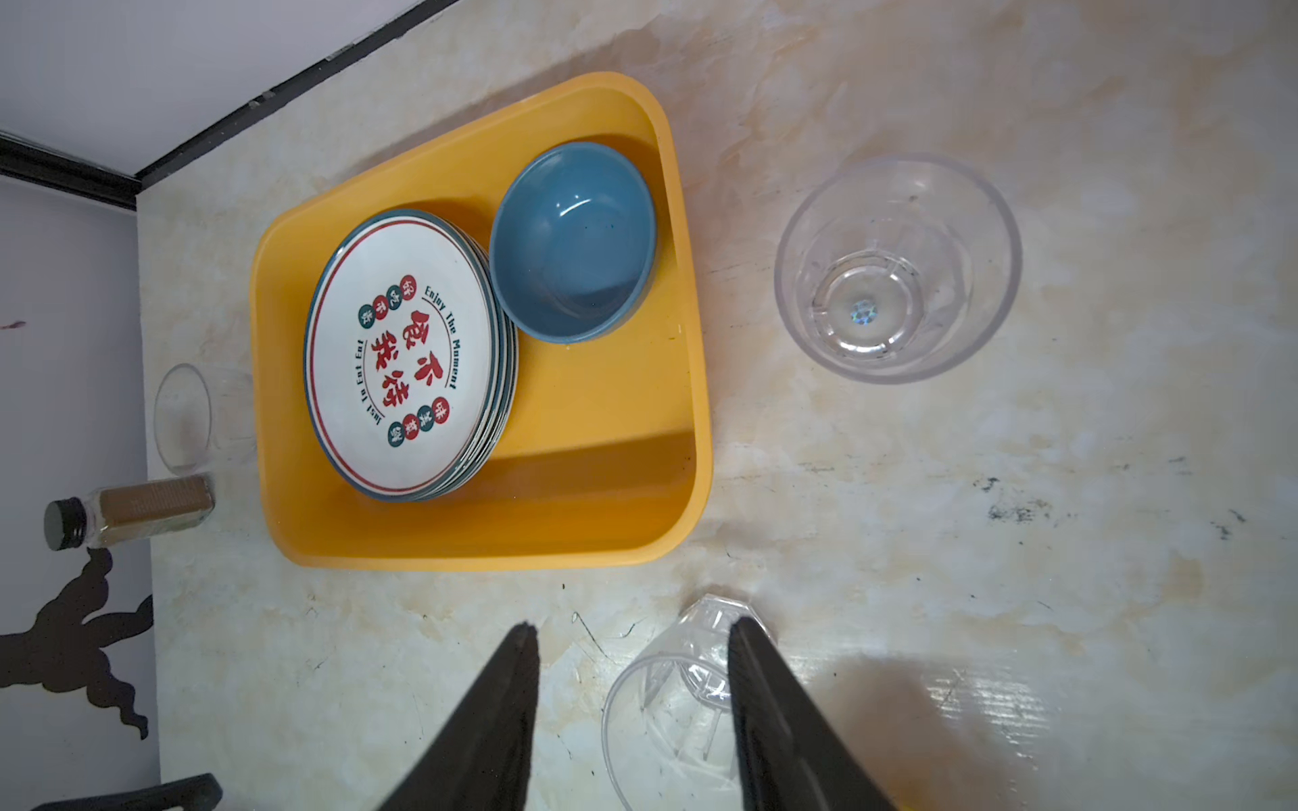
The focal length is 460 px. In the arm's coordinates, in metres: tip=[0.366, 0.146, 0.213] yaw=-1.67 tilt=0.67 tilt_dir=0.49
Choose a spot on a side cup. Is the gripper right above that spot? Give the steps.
Side cup: pixel (900, 267)
Spot straight below the gripper: (759, 497)
Error right in the image ≈ 0.079 m
Error up in the image ≈ 0.123 m
Image right, in the arm's axes = (cos(yaw), sin(yaw)) = (cos(-1.67), sin(-1.67)) = (-0.099, -0.995)
Image up, in the arm's axes = (-sin(yaw), cos(yaw)) = (0.995, -0.099)
Move = error right · image right + error up · image up = 0.079 · (-0.099, -0.995) + 0.123 · (0.995, -0.099) = (0.115, -0.091) m
Target = tip + move = (0.366, 0.146) + (0.115, -0.091) = (0.481, 0.055) m
Length of the move = √(0.115² + (-0.091)²) = 0.147 m
Lined up (within 0.02 m)? 0.147 ≥ 0.02, so no
